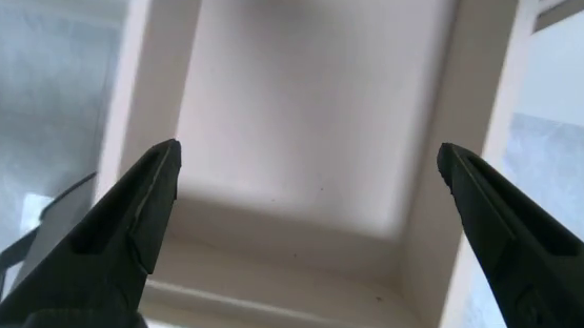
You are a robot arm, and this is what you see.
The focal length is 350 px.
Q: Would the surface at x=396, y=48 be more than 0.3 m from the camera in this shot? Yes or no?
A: Yes
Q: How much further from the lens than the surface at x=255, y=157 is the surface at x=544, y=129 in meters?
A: 0.347 m
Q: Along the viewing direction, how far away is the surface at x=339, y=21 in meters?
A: 0.439 m
